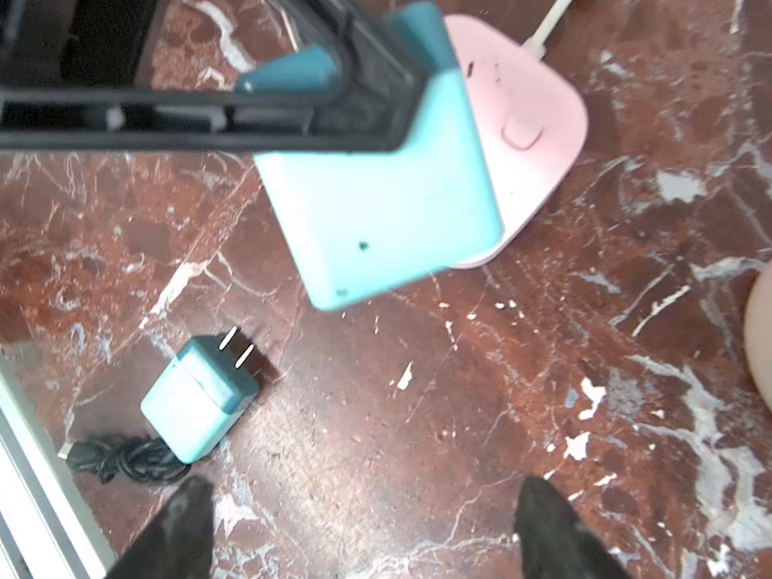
Flicking between left and right images of a stereo camera here, which would appear to jump more: the strip @ <518, 138> or the plug @ <382, 200>?
a: the plug b: the strip
=> a: the plug
Would shoving the strip @ <518, 138> leftward bring it closer to the middle of the picture?
a: no b: yes
=> b: yes
To stack the strip @ <518, 138> on top of the plug @ <382, 200>, which way across the picture must the strip @ <518, 138> be moved, right or left?
a: left b: right
=> a: left
